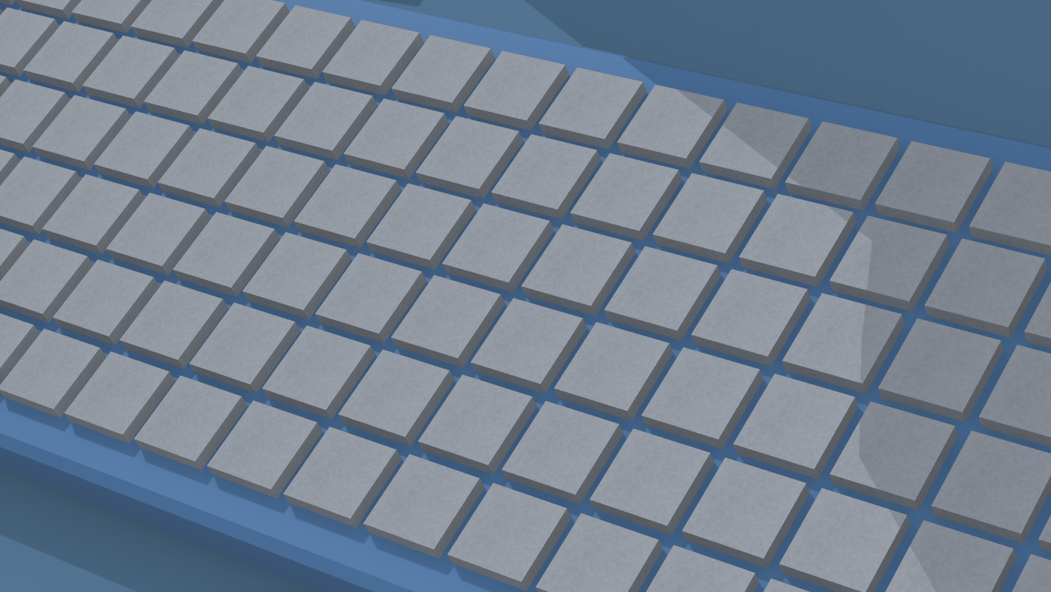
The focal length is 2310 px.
Of the spot at pixel column 161, row 98 and the spot at pixel column 592, row 575, the camera is farther from the spot at pixel column 161, row 98.
The z-distance from the camera to the spot at pixel column 718, row 412 is 16.0 inches.
For the spot at pixel column 721, row 442 versus the spot at pixel column 52, row 16, closer to the camera is the spot at pixel column 721, row 442.
The range from the camera to the spot at pixel column 975, row 533 is 14.9 inches.
Along the camera's viewing axis, the spot at pixel column 870, row 537 is 15.0 inches out.
